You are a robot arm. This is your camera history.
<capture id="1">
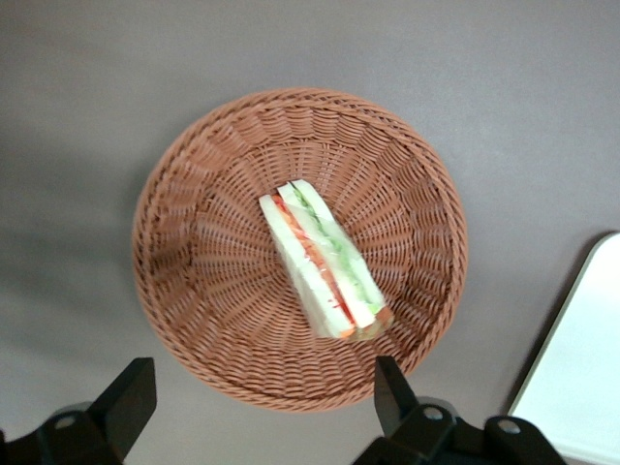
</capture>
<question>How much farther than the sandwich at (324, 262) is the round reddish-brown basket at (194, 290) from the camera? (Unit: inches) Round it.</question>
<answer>3</answer>
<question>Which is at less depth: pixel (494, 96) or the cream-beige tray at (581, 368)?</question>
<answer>pixel (494, 96)</answer>
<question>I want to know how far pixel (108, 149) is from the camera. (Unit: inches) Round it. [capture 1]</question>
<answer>14</answer>
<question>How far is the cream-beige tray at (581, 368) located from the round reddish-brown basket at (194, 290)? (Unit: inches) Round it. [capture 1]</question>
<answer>17</answer>
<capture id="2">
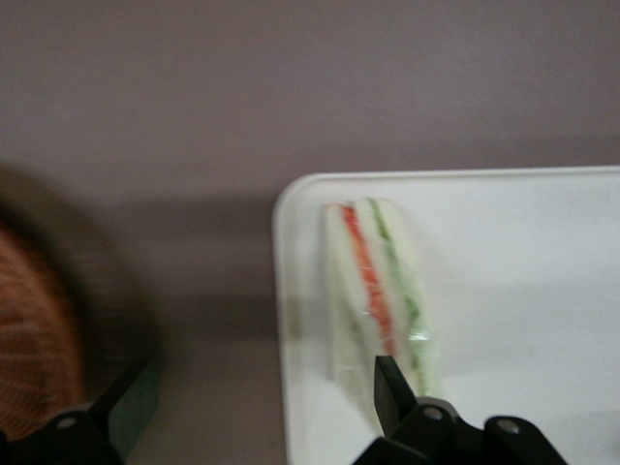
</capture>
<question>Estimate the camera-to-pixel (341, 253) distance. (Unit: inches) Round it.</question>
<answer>10</answer>
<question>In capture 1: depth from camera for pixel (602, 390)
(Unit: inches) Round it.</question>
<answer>17</answer>
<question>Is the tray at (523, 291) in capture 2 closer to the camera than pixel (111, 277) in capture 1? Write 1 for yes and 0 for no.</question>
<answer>1</answer>
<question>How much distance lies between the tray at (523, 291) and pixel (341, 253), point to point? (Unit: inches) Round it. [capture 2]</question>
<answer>6</answer>
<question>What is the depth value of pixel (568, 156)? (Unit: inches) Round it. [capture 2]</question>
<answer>10</answer>
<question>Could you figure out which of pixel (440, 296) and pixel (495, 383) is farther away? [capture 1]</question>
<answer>pixel (495, 383)</answer>
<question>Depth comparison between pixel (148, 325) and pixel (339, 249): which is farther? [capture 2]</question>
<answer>pixel (148, 325)</answer>
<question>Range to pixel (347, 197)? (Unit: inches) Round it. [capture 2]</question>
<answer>10</answer>
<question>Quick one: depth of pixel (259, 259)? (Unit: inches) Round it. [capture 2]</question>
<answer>11</answer>
